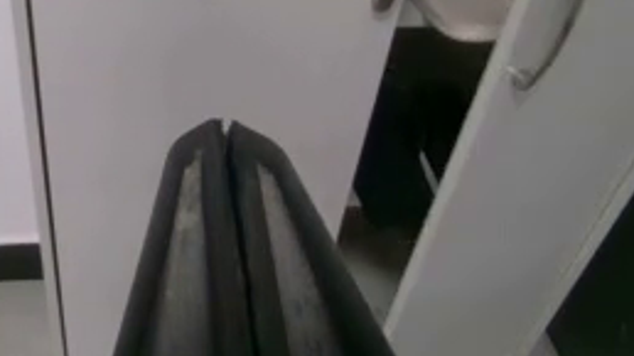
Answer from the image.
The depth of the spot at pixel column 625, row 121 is 760 mm.
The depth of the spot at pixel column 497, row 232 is 766 mm.
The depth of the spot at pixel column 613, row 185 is 851 mm.
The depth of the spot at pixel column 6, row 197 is 1075 mm.
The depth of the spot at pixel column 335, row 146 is 712 mm.
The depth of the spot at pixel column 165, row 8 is 559 mm.
